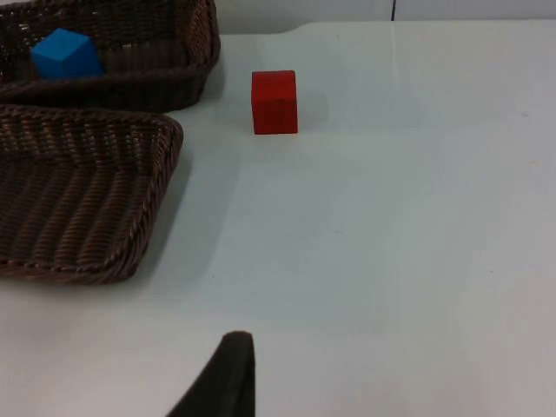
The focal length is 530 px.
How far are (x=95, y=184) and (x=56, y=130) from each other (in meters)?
0.068

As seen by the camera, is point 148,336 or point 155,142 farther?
point 155,142

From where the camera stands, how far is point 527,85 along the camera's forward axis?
0.621 meters

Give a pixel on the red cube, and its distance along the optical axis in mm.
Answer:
[274, 102], 557 mm

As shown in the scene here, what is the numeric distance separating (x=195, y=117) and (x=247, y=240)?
19.6 centimetres

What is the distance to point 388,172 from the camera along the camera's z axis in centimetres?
54.5

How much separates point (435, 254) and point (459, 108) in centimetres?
21.4

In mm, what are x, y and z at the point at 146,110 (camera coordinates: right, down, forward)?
(-150, -130, 611)

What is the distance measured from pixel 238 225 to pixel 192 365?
0.477ft

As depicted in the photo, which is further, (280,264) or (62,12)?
(62,12)

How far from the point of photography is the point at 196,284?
18.46 inches

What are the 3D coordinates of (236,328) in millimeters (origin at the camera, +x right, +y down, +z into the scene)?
(-33, 88, 439)

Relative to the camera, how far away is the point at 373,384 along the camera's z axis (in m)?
0.402

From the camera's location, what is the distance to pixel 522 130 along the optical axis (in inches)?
22.57

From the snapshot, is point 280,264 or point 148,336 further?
point 280,264

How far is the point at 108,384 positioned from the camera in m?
0.414

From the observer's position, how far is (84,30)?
68.2cm

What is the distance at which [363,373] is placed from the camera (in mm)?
408
